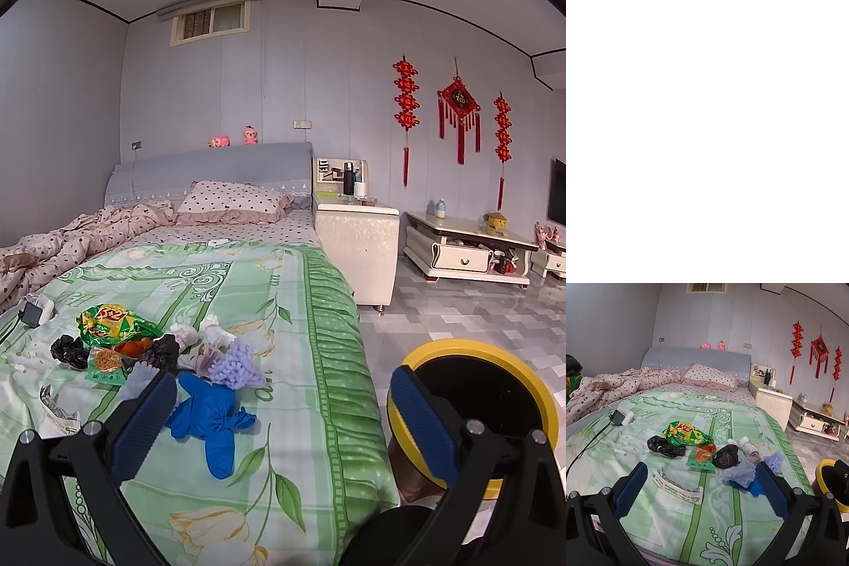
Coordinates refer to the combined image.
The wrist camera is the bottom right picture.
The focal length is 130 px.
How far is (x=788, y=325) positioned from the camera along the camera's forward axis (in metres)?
1.715

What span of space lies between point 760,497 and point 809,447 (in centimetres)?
184.8

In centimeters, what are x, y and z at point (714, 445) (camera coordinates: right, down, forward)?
(2.4, 7.2, 44.1)

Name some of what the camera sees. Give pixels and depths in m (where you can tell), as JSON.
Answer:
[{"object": "pillow", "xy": [712, 380], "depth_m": 1.738}, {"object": "green bedspread", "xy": [667, 514], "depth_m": 0.215}, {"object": "flat white wrapper", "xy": [677, 488], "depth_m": 0.260}, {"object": "small green noodle packet", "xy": [701, 460], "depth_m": 0.363}, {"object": "charger block", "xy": [622, 417], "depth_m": 0.531}, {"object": "black cable", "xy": [581, 452]}]

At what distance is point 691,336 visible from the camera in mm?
2172

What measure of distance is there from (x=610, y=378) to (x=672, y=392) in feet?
2.530

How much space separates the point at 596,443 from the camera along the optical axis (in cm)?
35.1

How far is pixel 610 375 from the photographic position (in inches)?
44.49

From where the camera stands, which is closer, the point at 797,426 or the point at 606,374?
the point at 606,374

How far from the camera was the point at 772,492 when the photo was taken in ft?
0.253

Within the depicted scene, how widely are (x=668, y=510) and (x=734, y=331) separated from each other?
268.0cm

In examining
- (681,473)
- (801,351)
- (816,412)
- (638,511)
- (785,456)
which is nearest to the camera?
(638,511)

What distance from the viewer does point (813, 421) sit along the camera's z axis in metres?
1.753

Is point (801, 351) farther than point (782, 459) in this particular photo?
Yes

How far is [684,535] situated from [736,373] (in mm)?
2159

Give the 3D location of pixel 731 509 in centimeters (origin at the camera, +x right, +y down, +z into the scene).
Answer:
(5.3, 18.0, 24.1)

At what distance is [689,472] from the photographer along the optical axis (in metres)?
0.339

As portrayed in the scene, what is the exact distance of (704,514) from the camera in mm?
227
